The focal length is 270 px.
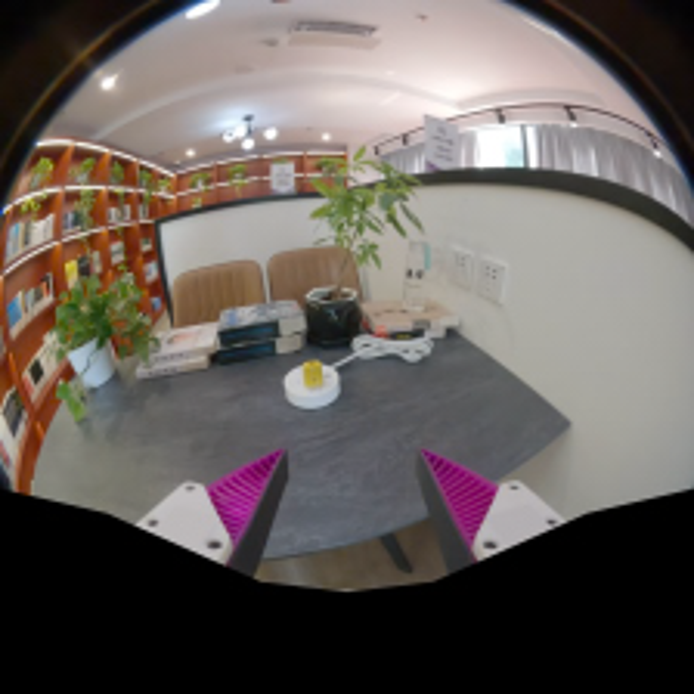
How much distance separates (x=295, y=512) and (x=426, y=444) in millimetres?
211

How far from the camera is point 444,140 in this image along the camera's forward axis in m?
0.620

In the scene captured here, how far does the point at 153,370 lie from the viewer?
0.533 metres

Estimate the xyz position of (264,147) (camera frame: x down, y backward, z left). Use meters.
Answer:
(-3.466, -3.594, 1.441)

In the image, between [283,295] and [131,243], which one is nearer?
[283,295]

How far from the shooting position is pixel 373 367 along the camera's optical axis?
0.566 meters

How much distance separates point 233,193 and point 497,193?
15.528 ft

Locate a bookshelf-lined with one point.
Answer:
[69, 233]

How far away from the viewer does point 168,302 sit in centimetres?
144.5

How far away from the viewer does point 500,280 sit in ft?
1.674

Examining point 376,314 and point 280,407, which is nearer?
point 280,407

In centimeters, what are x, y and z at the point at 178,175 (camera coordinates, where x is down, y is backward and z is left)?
(-304.9, -333.0, 302.0)

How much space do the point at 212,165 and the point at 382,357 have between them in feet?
16.236

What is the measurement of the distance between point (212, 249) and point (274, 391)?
1316mm

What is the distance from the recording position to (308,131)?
9.777 ft

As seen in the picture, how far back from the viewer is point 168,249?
131.0 cm

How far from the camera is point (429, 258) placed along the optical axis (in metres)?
0.646

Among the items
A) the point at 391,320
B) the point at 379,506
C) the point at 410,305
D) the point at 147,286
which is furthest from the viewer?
the point at 147,286
